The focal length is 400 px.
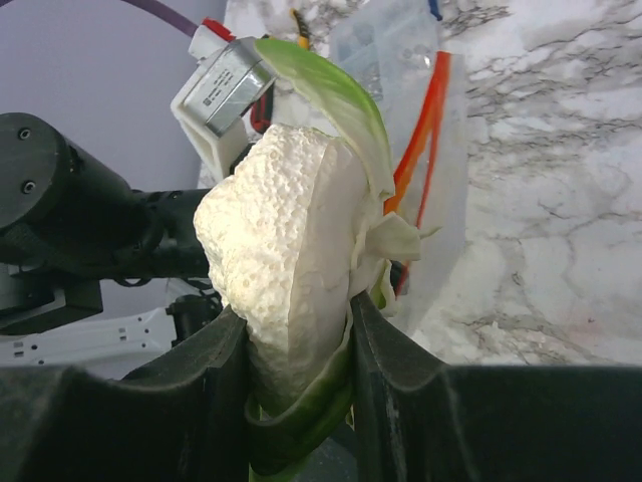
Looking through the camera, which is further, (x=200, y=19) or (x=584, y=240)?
(x=200, y=19)

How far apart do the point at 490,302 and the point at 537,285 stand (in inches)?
1.89

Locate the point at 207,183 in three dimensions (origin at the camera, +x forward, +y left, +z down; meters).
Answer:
(0.768, 0.227, -0.117)

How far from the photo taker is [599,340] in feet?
1.088

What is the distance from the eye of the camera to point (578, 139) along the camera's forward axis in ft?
1.134

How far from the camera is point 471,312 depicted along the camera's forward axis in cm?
40.7

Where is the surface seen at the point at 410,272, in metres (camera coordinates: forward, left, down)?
(0.457, -0.101, 0.034)

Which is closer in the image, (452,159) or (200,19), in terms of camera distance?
(452,159)

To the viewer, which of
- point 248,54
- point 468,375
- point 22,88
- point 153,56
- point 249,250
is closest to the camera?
point 468,375

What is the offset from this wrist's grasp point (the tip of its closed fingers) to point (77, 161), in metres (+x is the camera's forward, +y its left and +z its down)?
(0.029, 0.106, -0.057)

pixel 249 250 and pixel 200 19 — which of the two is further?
pixel 200 19

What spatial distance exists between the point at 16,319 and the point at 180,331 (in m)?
0.312

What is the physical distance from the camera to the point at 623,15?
327 mm

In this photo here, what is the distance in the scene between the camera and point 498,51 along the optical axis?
0.395m

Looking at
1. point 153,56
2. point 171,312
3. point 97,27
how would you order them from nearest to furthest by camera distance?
1. point 171,312
2. point 97,27
3. point 153,56

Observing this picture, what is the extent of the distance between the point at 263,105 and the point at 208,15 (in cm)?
30.7

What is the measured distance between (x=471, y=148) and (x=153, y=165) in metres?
0.615

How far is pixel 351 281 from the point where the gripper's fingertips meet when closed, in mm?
32

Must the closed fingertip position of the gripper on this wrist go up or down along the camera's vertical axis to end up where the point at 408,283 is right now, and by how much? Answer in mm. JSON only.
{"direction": "down", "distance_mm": 27}

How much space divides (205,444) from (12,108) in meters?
0.752

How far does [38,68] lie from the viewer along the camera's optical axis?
0.618 metres

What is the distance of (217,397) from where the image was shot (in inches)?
3.01

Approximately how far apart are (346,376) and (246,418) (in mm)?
29

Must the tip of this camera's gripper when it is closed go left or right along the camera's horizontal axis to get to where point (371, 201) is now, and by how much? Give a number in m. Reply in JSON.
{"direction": "right", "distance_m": 0.022}

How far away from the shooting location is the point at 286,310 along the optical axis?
0.100m

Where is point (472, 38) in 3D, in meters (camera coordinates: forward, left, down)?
(0.414, -0.158, -0.217)

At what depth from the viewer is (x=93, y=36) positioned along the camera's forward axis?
0.657 meters
